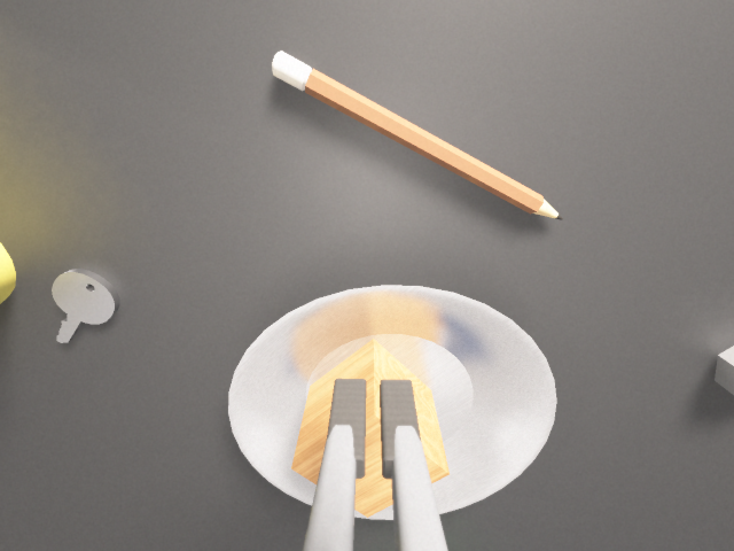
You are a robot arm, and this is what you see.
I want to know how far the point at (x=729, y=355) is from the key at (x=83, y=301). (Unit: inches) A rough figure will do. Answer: 13 in or so.
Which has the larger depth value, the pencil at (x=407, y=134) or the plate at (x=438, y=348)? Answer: The plate is the more distant one.
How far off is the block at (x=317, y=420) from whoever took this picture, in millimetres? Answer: Roughly 151 mm.
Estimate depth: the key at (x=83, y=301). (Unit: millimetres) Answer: It's 160 mm away.
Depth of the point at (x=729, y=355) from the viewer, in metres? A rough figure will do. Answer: Roughly 0.17 m from the viewpoint.
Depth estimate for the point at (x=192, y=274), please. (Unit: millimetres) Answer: Roughly 158 mm from the viewpoint.
